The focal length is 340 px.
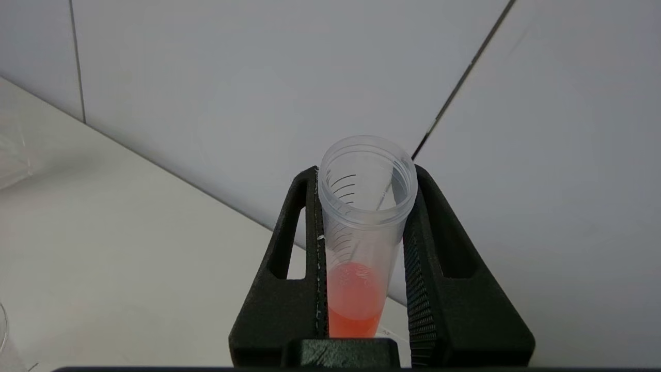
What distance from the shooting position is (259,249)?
15.32 inches

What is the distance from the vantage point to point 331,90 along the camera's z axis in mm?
312

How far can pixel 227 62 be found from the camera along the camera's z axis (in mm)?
332

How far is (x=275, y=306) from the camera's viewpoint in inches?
3.01

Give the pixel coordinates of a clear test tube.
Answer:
(361,248)

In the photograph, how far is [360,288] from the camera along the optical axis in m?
0.126

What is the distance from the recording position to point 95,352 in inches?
10.25

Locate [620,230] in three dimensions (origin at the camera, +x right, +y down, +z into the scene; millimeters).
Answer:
(252, 35, 292)

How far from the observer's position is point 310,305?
0.077m

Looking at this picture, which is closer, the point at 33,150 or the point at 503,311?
the point at 503,311

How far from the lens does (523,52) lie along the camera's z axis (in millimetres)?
247

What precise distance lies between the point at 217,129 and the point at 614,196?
38.8 centimetres

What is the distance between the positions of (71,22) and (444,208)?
0.463m

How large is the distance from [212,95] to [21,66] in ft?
0.943

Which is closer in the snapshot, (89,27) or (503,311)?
(503,311)

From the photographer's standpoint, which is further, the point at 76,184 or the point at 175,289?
the point at 76,184

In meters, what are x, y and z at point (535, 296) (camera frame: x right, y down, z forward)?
(0.216, 0.113, 0.357)

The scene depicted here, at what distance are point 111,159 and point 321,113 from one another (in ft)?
0.907
